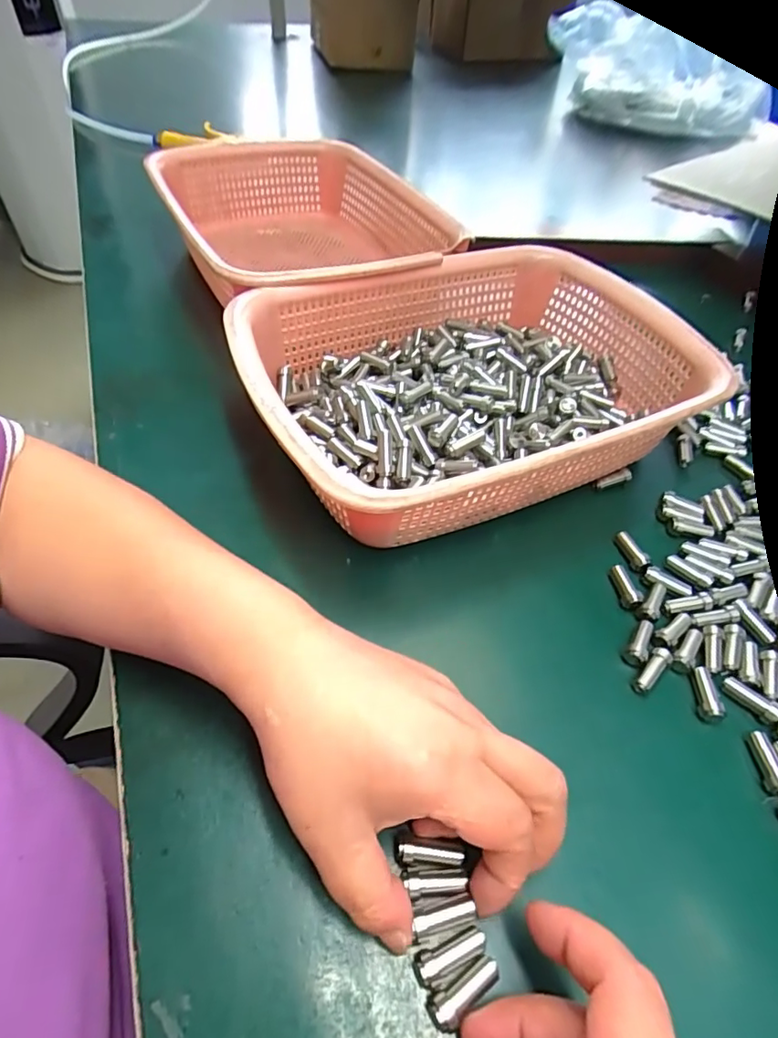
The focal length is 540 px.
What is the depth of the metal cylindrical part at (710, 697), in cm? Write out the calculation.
Opposite edges: (695, 667), (716, 721)
Physical size ≈ 2.9 cm
Size in the image = √((716 - 695)² + (721 - 667)²) = 58 px
Depth = focal length × physical size / size in the image = 540 × 2.9 / 58 = 27.0 cm
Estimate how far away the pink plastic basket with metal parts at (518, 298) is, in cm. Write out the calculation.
Opposite edges: (268, 430), (718, 349)
Physical size ≈ 31.2 cm
Size in the image = √((718 - 268)² + (430 - 349)²) = 457 px
Depth = focal length × physical size / size in the image = 540 × 31.2 / 457 = 36.9 cm
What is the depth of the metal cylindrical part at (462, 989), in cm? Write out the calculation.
Opposite edges: (490, 956), (433, 1024)
Physical size ≈ 3.2 cm
Size in the image = √((490 - 433)² + (1024 - 956)²) = 89 px
Depth = focal length × physical size / size in the image = 540 × 3.2 / 89 = 19.4 cm
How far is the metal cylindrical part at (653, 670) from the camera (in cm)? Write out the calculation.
Opposite edges: (666, 648), (639, 693)
Physical size ≈ 2.7 cm
Size in the image = √((666 - 639)² + (693 - 648)²) = 52 px
Depth = focal length × physical size / size in the image = 540 × 2.7 / 52 = 28.0 cm
